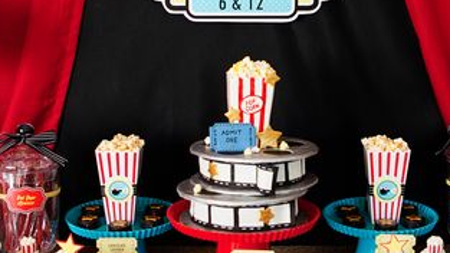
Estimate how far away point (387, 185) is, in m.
2.553
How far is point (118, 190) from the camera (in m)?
2.525
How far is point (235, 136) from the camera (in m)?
2.363
